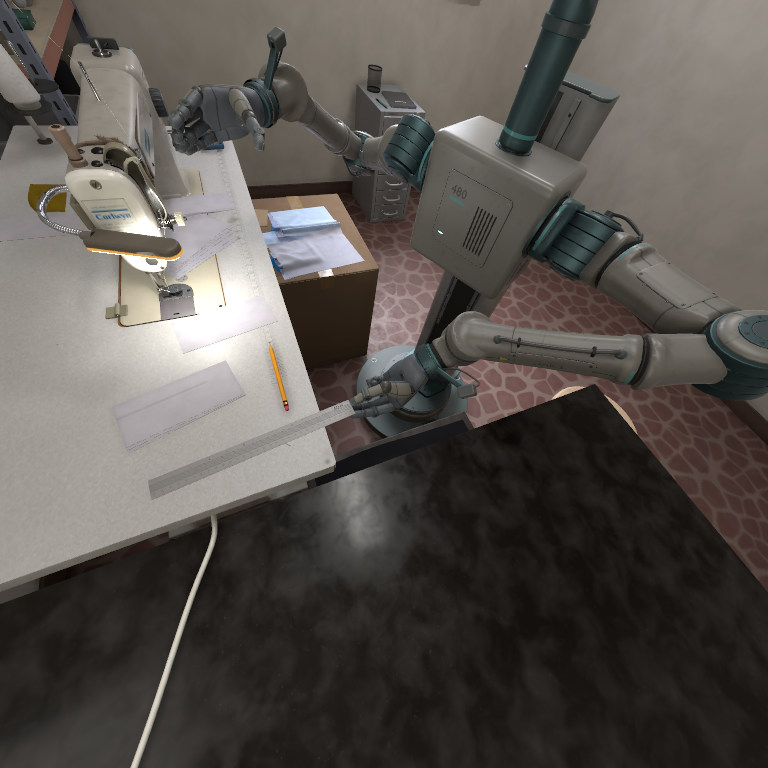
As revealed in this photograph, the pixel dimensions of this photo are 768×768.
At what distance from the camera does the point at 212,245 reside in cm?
67.1

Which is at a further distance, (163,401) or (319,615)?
(163,401)

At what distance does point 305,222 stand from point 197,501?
106.1 centimetres

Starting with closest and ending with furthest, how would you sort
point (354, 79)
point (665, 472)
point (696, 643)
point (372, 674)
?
point (372, 674), point (696, 643), point (665, 472), point (354, 79)

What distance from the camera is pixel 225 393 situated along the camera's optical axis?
1.622 feet

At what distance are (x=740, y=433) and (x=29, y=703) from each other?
2654 mm

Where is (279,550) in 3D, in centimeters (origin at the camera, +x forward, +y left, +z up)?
(43.4, 15.5, -24.7)

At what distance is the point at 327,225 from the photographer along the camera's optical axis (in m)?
1.110

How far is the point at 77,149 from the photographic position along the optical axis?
0.402m

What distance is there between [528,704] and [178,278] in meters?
0.918

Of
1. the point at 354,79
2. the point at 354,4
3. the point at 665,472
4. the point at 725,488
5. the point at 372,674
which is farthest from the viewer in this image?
the point at 354,79

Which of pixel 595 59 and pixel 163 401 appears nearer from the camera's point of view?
pixel 163 401

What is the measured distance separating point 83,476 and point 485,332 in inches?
24.11

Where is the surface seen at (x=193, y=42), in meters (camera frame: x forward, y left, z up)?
(1.423, 0.926, 1.660)

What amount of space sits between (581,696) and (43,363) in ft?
3.110

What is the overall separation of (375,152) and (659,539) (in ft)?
3.304

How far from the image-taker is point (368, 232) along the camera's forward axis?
6.744 feet

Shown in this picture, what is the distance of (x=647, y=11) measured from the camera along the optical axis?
1.569 m

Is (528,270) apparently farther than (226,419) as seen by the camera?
Yes

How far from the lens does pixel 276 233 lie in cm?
107.7

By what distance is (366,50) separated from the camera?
5.485ft

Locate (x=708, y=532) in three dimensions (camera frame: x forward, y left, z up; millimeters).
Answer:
(537, -596, -273)

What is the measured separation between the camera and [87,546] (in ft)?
1.209
